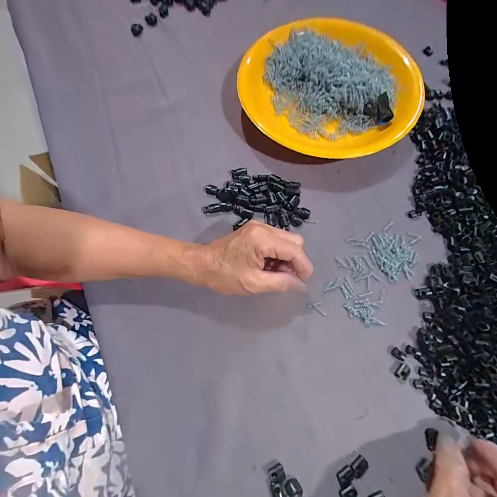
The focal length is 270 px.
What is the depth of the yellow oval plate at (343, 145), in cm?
38.0
